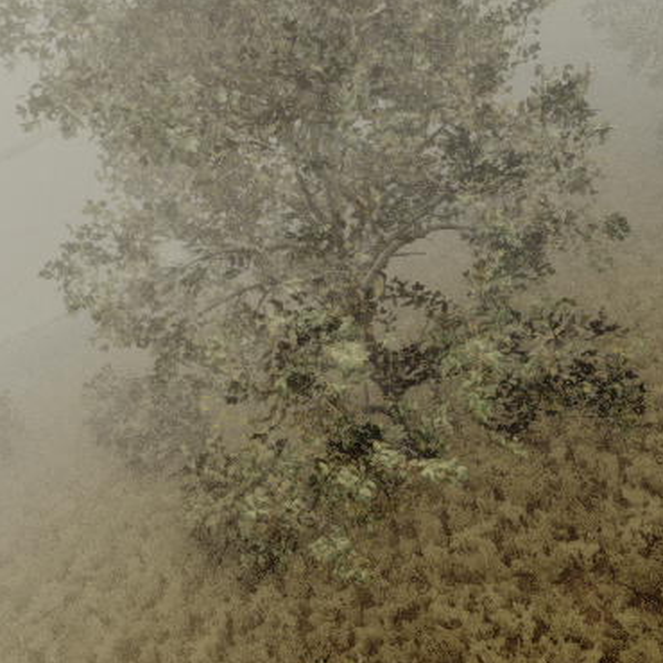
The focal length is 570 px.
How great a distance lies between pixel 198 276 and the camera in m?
12.4

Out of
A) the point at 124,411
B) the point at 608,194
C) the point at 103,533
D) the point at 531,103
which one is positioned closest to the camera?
the point at 531,103

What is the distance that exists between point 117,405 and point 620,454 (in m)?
14.9

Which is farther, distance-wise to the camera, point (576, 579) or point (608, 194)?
point (608, 194)

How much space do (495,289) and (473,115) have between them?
3.72 metres

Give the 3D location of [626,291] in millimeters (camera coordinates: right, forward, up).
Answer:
(8996, 18959, 1467)

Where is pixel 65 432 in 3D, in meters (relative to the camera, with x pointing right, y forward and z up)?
(-10.52, 22.35, -3.82)

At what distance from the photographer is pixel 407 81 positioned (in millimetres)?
10459

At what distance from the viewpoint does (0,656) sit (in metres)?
13.7

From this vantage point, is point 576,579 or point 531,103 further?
point 576,579

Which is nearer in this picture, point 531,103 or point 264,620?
point 531,103

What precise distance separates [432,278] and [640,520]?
1463 cm

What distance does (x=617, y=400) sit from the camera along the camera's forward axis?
11.2 metres

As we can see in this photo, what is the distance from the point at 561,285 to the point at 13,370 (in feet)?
98.4

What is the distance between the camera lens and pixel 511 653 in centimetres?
1064

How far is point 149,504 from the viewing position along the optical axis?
16537 mm

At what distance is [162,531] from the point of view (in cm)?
1621

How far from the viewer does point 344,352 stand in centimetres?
814

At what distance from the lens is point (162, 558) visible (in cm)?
1467

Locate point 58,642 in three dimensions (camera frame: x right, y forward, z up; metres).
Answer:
(-6.27, 13.66, -6.87)

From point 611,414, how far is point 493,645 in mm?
4576

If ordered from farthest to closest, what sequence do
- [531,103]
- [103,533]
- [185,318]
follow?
[103,533] > [185,318] > [531,103]
